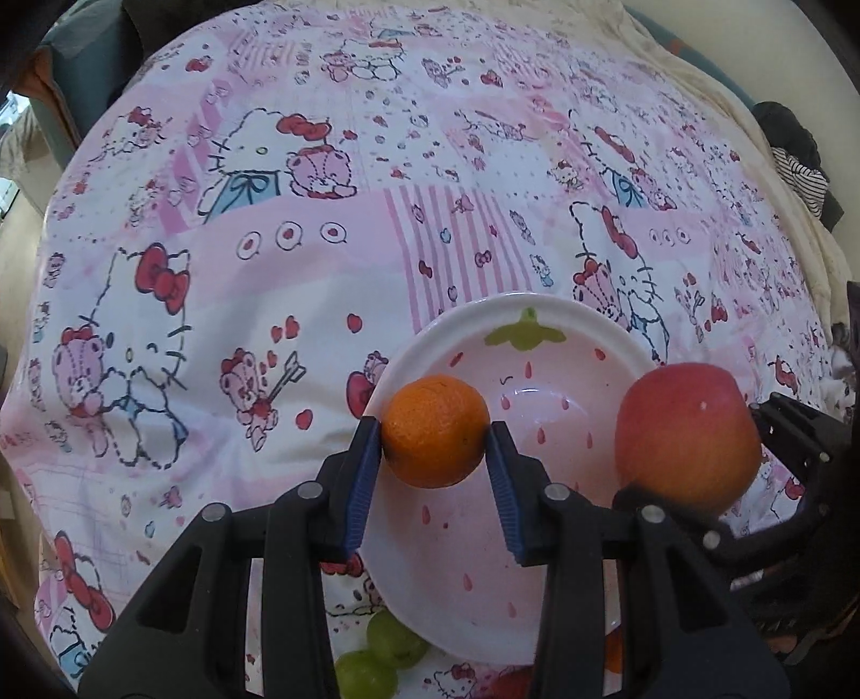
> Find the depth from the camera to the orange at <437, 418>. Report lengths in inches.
It's about 4 inches away.
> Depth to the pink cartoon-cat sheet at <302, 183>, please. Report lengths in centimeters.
The depth is 17 centimeters.
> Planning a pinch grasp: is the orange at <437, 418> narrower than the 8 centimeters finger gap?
Yep.
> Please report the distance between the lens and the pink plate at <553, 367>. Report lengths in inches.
It's about 7 inches away.
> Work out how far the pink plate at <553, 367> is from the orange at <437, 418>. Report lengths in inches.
roughly 4 inches
